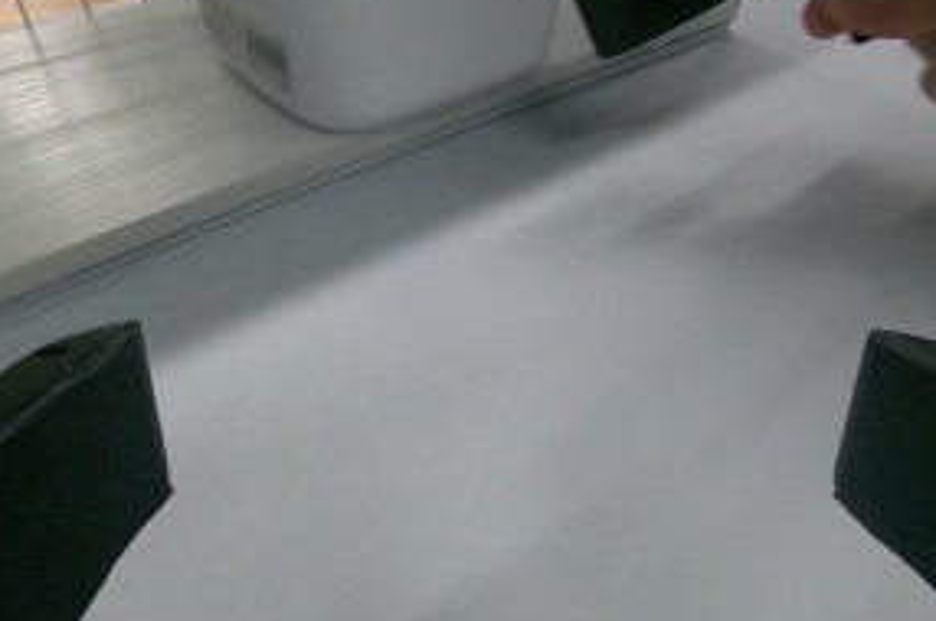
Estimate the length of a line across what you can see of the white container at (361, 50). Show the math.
Real size ~ 12.2 cm
Edge pixels: (224, 53), (544, 53)
Size in pixels = 544 - 224 = 320 px
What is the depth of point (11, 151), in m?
0.235
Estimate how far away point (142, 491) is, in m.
0.088
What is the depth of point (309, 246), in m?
0.232
